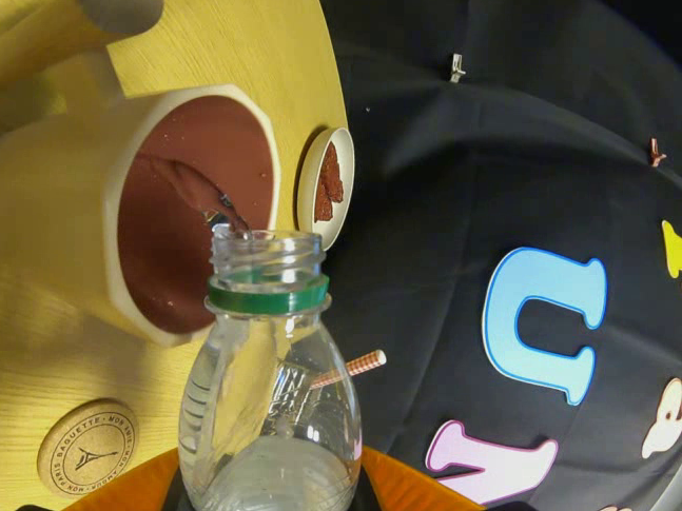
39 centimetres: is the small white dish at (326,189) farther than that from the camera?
Yes.
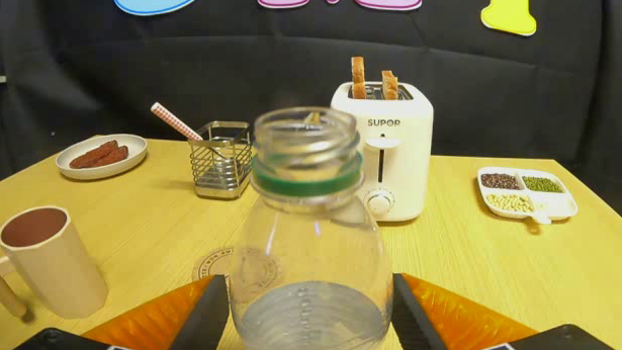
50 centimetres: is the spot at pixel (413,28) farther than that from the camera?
Yes.
